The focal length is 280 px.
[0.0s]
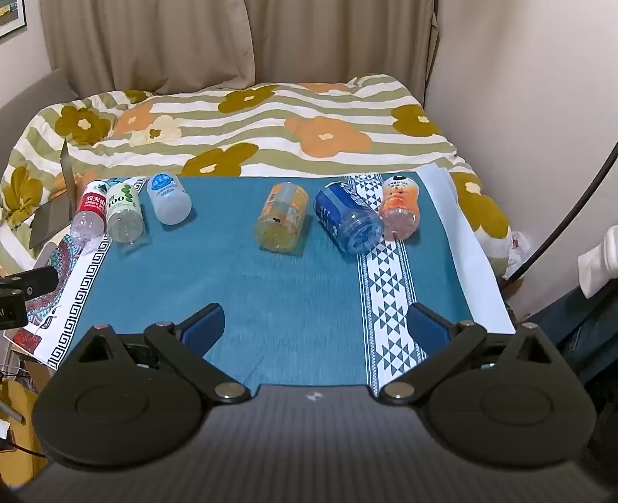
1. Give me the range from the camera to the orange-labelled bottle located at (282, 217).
It's roughly 13.6 inches from the lens.
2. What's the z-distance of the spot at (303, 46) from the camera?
48.6 inches.
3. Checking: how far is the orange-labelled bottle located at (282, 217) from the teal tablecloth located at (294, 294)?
Approximately 3.7 inches.
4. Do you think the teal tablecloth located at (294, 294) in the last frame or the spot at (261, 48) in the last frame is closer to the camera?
The teal tablecloth located at (294, 294) in the last frame, I think.
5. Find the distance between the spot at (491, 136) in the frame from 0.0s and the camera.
Estimated at 33.0 inches.
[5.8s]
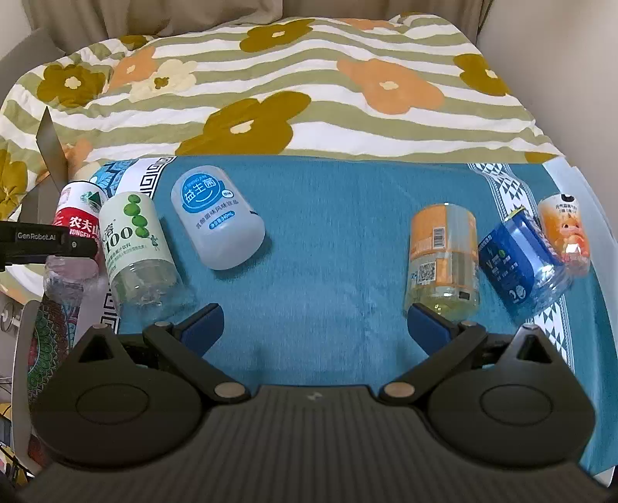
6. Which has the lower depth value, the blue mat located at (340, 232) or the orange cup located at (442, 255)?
That would be the orange cup.
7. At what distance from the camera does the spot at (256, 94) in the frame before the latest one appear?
Around 44.7 inches.
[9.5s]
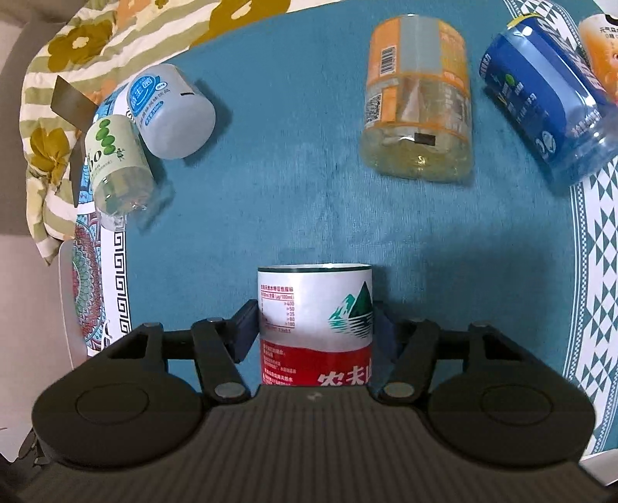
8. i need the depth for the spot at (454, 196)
The camera is 6.1 inches from the spot at (454, 196).
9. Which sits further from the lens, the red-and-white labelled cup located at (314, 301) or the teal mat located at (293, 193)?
It would be the teal mat.
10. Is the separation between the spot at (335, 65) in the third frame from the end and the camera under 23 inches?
No
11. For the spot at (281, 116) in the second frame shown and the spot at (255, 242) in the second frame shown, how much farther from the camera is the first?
It's 12.9 inches deeper.
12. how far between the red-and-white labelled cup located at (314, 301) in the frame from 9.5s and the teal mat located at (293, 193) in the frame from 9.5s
About 3.9 inches apart.
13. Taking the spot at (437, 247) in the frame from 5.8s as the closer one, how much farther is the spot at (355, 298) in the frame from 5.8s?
Something like 1.5 inches.
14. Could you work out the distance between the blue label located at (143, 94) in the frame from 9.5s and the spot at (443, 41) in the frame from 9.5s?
Just about 8.1 inches.
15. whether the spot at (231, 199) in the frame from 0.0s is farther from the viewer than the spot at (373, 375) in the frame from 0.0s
Yes
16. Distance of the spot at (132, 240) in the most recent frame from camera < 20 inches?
Yes
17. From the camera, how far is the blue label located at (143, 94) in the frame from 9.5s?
The blue label located at (143, 94) in the frame from 9.5s sits about 6.8 inches away.
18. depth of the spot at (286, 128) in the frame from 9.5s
The depth is 7.6 inches.
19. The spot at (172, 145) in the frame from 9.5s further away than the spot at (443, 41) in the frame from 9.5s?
Yes
